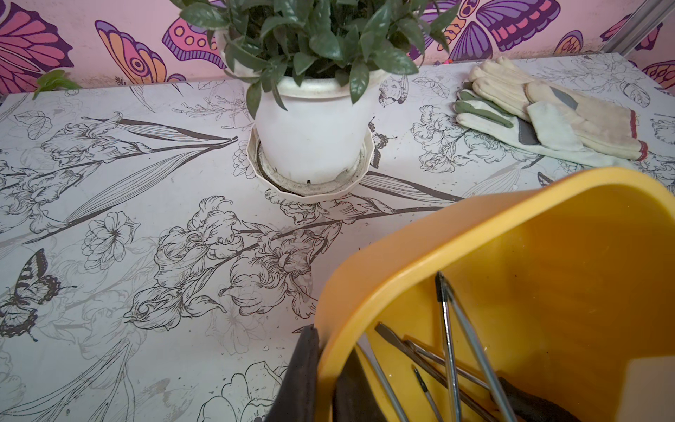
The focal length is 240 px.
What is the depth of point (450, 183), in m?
0.310
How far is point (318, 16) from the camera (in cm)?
14.1
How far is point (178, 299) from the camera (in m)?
0.231
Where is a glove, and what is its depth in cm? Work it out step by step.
Pixel: (479, 116)
Endpoints: (539, 154), (551, 104)
Size in the image = √((551 − 539)² + (154 − 104)²) = 51 px
Actual size ≈ 7.3 cm
Distance from the camera = focal length × actual size ÷ size in the image = 240 × 7.3 ÷ 51 = 34.4 cm
